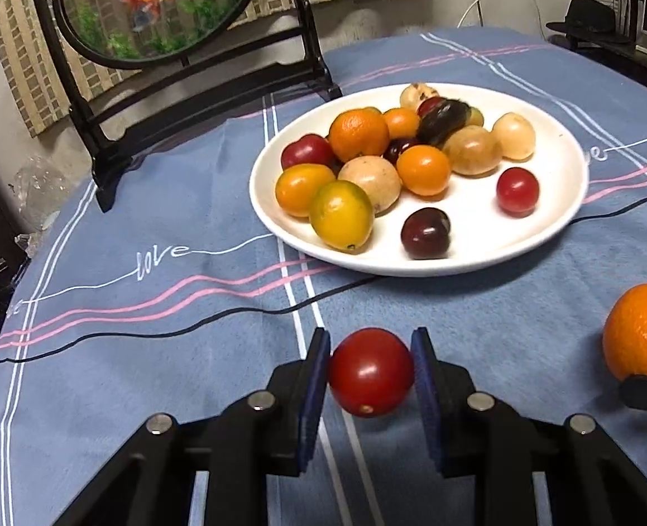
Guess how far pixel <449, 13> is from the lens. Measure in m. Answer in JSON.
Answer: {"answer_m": 0.871}
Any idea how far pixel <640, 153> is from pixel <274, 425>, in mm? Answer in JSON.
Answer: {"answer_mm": 349}
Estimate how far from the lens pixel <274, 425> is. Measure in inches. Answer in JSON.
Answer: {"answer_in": 3.0}
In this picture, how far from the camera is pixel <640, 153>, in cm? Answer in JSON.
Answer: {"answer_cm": 19.9}
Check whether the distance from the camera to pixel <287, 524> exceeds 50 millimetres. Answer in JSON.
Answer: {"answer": true}
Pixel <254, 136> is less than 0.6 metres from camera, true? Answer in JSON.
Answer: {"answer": true}
